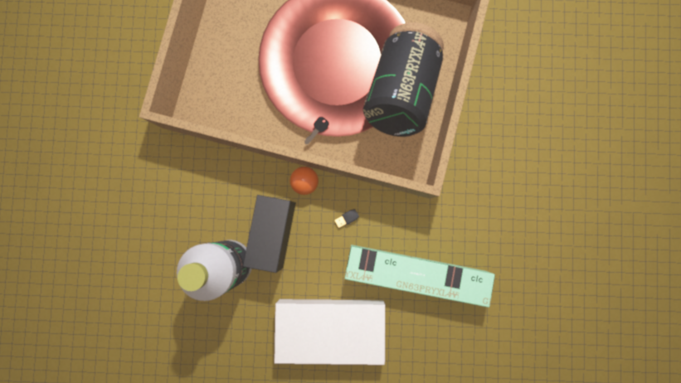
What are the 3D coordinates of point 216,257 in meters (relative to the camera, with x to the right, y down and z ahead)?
(-0.145, 0.077, 0.540)

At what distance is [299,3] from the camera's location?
663 millimetres

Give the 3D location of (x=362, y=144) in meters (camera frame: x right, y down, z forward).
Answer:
(0.032, -0.068, 0.662)

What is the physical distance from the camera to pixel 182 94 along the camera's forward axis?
0.673 meters

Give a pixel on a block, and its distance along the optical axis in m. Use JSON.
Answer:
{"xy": [269, 234], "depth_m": 0.596}

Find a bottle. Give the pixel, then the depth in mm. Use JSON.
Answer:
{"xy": [212, 269], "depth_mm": 528}

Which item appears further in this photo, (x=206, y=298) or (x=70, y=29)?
(x=70, y=29)

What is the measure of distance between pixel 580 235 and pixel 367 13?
442mm

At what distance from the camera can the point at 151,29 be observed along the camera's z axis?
0.683 metres

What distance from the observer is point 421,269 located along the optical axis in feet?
2.006

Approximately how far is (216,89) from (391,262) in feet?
1.156

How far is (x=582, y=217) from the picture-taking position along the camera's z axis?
652mm

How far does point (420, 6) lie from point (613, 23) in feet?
0.936

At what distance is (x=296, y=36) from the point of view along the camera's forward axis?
668 mm

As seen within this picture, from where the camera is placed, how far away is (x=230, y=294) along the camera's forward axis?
65.7cm

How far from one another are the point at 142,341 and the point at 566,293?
23.81 inches

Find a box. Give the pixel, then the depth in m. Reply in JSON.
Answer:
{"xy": [329, 332], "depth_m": 0.615}

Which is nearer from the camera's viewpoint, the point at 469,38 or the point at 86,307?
the point at 469,38

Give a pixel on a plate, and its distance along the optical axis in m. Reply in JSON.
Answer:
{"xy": [325, 55], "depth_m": 0.667}

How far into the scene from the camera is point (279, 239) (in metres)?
0.596

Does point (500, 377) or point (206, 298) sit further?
point (500, 377)
